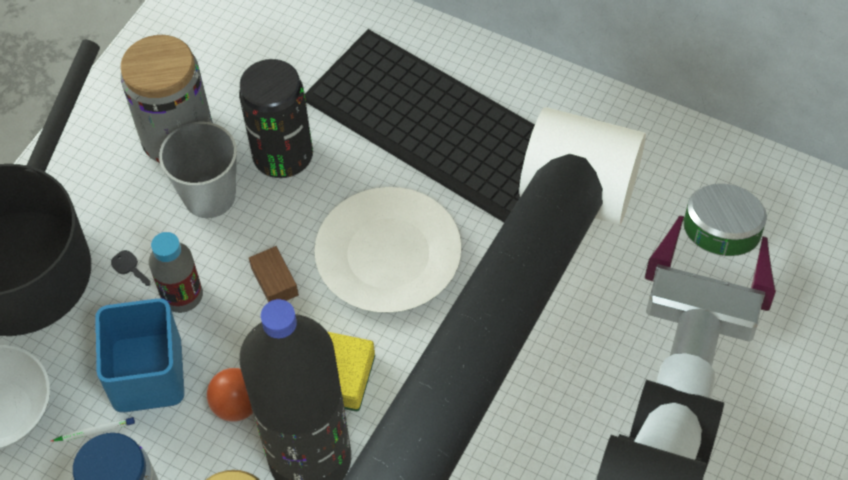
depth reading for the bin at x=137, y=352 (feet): 5.3
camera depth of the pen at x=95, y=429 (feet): 5.1
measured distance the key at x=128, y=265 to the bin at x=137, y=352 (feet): 0.4
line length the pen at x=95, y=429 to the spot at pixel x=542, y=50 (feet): 2.3
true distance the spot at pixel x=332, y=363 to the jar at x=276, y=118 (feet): 1.3
